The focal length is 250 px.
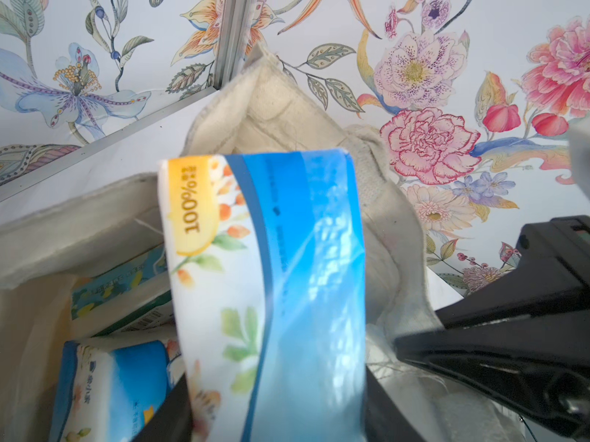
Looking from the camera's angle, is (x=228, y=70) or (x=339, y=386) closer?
(x=339, y=386)

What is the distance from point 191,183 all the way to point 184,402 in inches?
2.13

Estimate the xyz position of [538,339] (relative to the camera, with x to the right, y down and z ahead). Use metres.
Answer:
(0.099, 0.045, 0.109)

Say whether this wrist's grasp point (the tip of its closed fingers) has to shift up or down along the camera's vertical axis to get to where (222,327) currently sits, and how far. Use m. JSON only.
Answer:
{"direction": "up", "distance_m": 0.023}

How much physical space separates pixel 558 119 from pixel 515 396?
1.282ft

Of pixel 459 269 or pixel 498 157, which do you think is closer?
pixel 498 157

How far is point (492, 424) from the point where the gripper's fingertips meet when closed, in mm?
115

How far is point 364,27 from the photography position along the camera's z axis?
390mm

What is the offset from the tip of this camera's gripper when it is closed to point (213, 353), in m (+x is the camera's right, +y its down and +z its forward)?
(-0.014, -0.017, -0.034)

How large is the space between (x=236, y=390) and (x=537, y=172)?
513mm

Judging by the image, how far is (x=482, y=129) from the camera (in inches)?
15.64

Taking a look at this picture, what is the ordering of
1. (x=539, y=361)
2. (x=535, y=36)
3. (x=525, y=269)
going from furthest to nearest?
(x=535, y=36) → (x=525, y=269) → (x=539, y=361)

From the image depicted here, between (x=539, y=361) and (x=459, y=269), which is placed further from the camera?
(x=459, y=269)

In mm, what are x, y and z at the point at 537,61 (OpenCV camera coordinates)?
(303, -188, 328)

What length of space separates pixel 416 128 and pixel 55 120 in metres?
0.558

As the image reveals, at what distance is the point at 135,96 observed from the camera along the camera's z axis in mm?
412

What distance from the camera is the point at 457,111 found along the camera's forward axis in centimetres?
39.8

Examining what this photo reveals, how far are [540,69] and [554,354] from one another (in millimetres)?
383

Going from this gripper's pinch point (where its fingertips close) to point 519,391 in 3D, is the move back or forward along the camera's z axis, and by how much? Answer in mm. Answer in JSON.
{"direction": "forward", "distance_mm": 29}

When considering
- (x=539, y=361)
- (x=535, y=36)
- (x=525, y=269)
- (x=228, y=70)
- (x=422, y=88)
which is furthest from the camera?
(x=228, y=70)

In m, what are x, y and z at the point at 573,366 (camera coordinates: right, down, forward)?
(0.104, 0.051, 0.101)

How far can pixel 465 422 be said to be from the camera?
0.133 meters

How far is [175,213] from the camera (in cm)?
6.3

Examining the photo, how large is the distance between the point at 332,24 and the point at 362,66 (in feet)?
0.261

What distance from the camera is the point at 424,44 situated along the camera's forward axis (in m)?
0.368

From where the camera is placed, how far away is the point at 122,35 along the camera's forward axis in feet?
1.094

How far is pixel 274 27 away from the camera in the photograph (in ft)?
1.484
